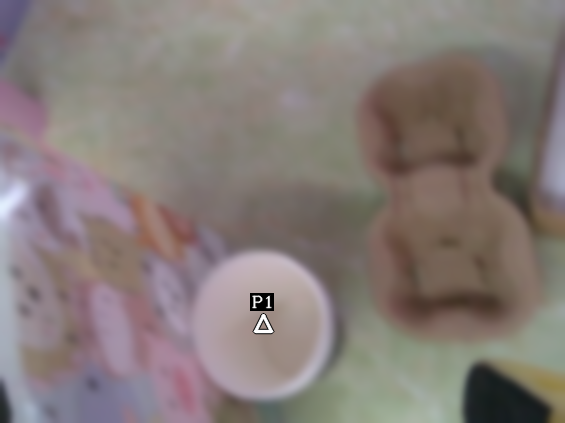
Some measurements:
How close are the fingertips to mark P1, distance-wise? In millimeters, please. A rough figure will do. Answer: From the end effector fingertips to mark P1 it is 316 mm.
